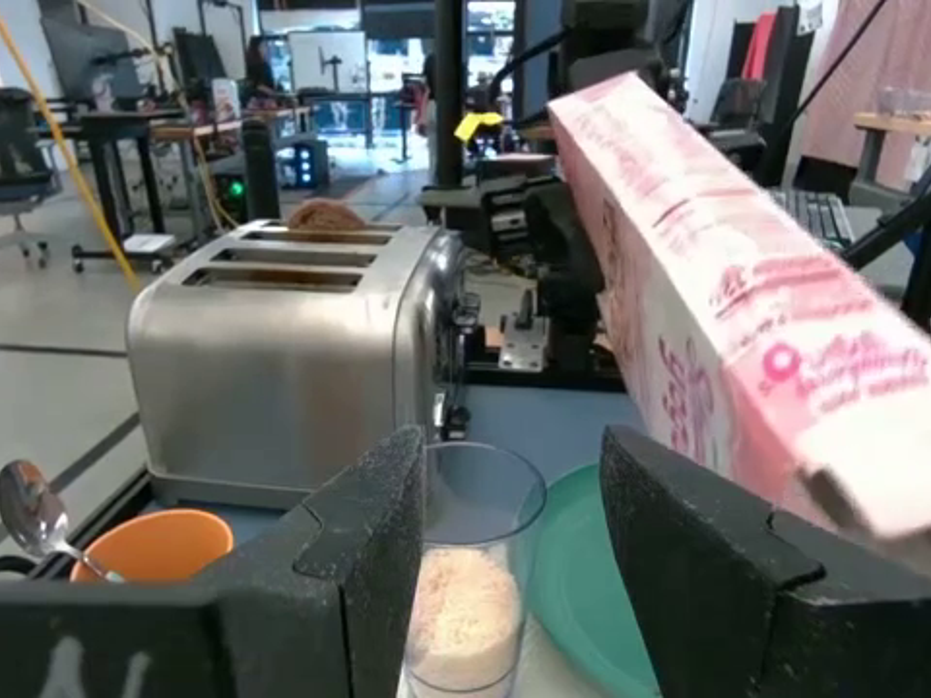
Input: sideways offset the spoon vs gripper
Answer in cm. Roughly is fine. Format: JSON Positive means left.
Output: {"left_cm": 22}
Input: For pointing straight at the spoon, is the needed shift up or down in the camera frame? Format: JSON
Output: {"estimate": "down"}
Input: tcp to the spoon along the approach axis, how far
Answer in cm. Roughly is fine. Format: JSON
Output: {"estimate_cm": 17}
